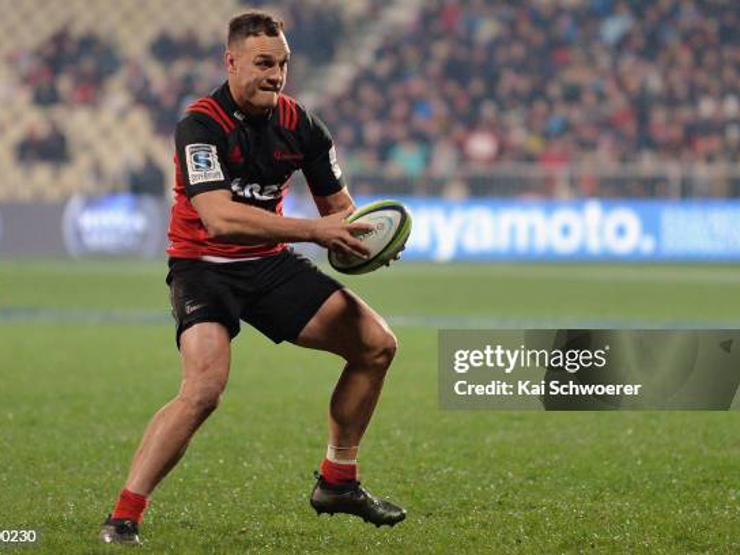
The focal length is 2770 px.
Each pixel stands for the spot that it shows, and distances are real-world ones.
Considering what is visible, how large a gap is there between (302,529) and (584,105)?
144 ft

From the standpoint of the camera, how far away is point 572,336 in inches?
497

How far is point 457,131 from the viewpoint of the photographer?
54942 millimetres

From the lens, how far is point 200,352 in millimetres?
10827

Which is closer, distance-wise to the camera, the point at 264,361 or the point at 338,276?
the point at 264,361

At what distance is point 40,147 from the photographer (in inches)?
2213

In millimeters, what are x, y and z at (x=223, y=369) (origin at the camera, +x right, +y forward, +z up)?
(-573, 10874, -360)

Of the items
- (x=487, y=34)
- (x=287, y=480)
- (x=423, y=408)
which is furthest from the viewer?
(x=487, y=34)

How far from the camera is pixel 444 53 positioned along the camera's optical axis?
192 ft

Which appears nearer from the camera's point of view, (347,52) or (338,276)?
(338,276)

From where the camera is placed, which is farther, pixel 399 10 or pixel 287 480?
pixel 399 10

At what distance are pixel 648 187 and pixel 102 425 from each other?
32.8 meters

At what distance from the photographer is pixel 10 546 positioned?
33.8 feet

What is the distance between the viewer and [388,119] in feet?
186

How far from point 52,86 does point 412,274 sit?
1741 cm

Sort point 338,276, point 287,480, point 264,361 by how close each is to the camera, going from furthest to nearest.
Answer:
point 338,276, point 264,361, point 287,480

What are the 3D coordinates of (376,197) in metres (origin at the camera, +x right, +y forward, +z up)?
(0.11, 50.53, 1.45)

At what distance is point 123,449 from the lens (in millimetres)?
15051

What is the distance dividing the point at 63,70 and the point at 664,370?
158 feet

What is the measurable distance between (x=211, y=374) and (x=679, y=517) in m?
2.14

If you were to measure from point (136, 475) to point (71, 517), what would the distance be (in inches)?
34.7

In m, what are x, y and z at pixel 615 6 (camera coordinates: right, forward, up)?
(5.14, 58.01, 5.68)

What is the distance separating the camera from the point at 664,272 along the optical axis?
148 feet
